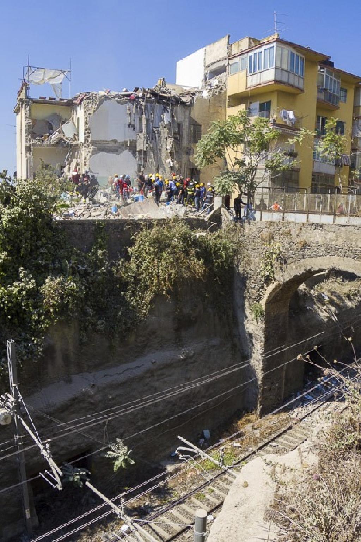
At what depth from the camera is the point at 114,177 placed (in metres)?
22.5

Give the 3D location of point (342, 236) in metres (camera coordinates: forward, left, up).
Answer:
(13.50, -4.83, 1.02)

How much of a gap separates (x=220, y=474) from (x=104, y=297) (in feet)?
19.3

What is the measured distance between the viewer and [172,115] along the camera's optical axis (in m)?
24.7

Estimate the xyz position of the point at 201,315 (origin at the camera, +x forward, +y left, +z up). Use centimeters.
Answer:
(1553, -72, -152)

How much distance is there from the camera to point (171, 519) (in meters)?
11.5

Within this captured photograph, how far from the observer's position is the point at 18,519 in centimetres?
1092

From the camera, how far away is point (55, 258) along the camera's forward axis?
1244cm

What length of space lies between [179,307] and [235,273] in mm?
3151

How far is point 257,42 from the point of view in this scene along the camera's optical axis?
25.2m

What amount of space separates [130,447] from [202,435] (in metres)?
3.19

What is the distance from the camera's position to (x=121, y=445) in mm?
12523

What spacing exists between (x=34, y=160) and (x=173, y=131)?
307 inches

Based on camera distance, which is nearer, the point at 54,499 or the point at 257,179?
the point at 54,499

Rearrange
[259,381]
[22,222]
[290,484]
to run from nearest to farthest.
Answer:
[290,484] < [22,222] < [259,381]

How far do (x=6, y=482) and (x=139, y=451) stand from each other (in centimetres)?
410

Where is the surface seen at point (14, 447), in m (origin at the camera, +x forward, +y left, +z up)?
(10.64, 3.91, -4.16)

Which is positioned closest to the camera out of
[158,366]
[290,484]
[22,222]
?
[290,484]

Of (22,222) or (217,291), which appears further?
(217,291)

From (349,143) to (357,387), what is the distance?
77.7 feet

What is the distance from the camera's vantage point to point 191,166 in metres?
25.7

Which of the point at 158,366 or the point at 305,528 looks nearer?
the point at 305,528

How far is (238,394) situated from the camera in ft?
55.0
